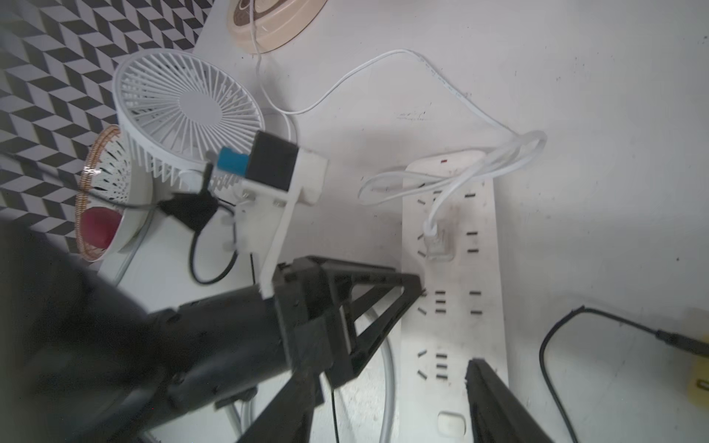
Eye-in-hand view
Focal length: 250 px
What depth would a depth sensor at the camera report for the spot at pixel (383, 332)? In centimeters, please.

about 16.6 cm

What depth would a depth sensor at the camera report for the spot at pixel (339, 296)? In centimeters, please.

about 15.0 cm

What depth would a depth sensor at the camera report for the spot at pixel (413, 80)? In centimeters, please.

about 27.3 cm

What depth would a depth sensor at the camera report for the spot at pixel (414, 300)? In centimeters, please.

about 18.6 cm

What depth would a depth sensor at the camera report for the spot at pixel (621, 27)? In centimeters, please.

about 20.8 cm

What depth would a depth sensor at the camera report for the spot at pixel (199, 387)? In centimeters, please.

about 12.5 cm

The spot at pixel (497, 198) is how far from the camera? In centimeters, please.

about 21.0 cm

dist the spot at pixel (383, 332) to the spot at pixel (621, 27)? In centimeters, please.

about 30.5 cm

